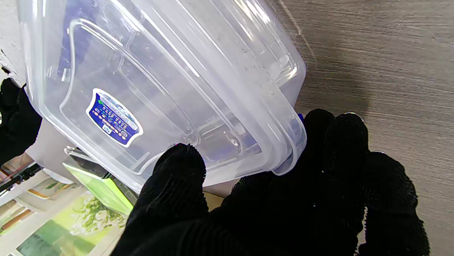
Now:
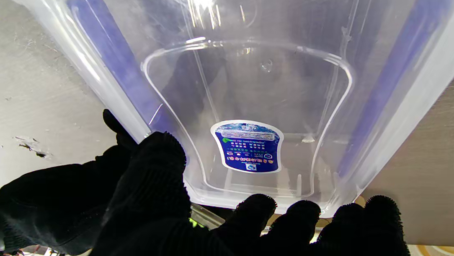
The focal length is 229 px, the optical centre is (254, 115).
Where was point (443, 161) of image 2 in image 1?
hidden
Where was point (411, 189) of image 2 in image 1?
hidden
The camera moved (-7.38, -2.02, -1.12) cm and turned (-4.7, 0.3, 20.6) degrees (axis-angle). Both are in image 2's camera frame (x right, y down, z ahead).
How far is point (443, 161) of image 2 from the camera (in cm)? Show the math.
In image 1: hidden, so can't triangulate
Estimated depth ≈ 22.8 cm
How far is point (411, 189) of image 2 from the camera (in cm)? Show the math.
In image 1: hidden, so can't triangulate
Estimated depth ≈ 28.4 cm
